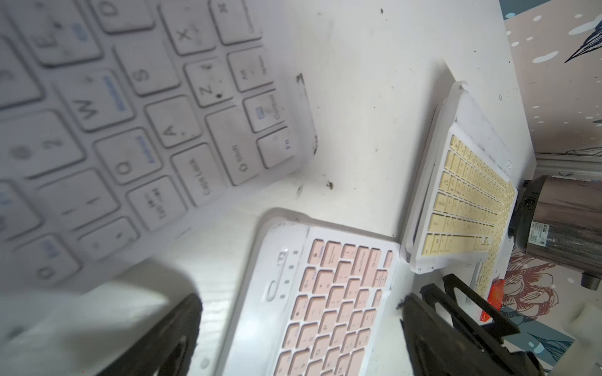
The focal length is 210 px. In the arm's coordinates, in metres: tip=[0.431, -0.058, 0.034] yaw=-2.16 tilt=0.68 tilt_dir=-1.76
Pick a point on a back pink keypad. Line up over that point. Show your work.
Back pink keypad: at (337, 304)
Going straight down, the gripper lands at: (273, 275)
Offset right in the picture ≈ 0.051 m
Offset up in the picture ≈ -0.043 m
Picture right, in the arm's axes = (cos(yaw), sin(yaw)) = (cos(-2.16), sin(-2.16)) = (-0.556, -0.831)
Picture up, in the arm's axes = (-sin(yaw), cos(yaw)) = (0.831, -0.556)
Move = offset right · picture right + offset up · picture up = 0.051 · (-0.556, -0.831) + (-0.043) · (0.831, -0.556) = (-0.064, -0.018) m
New position = tip + move = (0.431, -0.058) + (-0.064, -0.018) = (0.367, -0.076) m
Length of the move = √((-0.064)² + (-0.018)²) = 0.066 m
Lined up already (within 0.02 m)? 0.066 ≥ 0.02, so no
